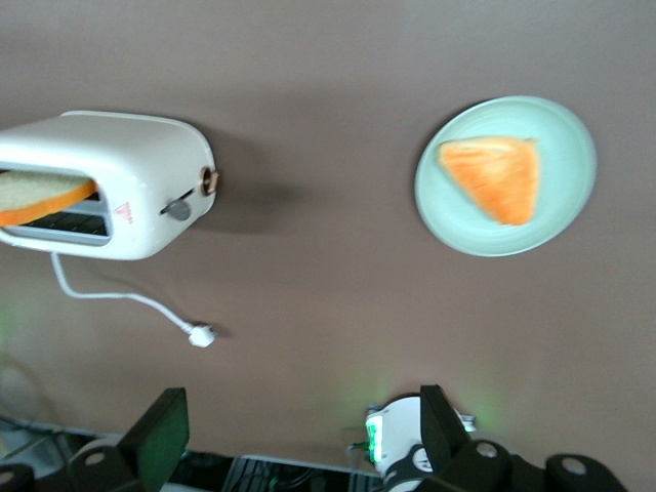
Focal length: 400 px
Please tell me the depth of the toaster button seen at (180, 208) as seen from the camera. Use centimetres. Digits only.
41.8

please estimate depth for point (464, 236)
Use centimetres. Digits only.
51.9

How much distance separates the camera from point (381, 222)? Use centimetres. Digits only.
54.2

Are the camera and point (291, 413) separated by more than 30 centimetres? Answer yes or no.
Yes.

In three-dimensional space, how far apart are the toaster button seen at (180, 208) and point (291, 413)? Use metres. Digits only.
0.495

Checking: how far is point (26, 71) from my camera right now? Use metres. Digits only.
0.518

